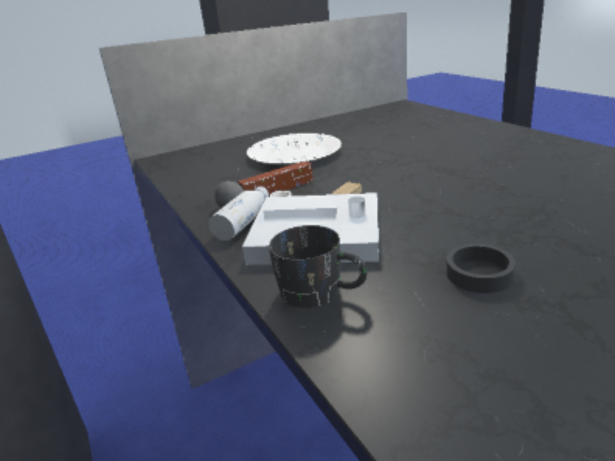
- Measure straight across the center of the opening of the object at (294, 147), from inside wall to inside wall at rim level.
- about 23.2 centimetres
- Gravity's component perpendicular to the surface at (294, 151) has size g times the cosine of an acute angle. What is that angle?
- about 1°
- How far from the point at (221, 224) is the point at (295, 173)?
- about 25.2 centimetres
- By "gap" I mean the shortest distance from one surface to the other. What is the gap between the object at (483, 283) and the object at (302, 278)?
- about 12.1 centimetres
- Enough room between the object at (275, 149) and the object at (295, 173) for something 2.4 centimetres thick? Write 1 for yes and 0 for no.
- 1
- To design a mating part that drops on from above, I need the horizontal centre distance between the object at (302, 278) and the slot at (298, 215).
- about 17.8 centimetres
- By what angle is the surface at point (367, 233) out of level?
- about 0°
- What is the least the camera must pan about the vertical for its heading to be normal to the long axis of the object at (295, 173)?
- about 33°
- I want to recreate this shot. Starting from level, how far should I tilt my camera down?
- about 27°
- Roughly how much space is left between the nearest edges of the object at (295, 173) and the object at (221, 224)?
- about 2.3 centimetres
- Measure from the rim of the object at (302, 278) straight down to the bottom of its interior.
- about 7.4 centimetres
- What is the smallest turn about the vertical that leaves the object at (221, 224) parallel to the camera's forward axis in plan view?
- about 26°
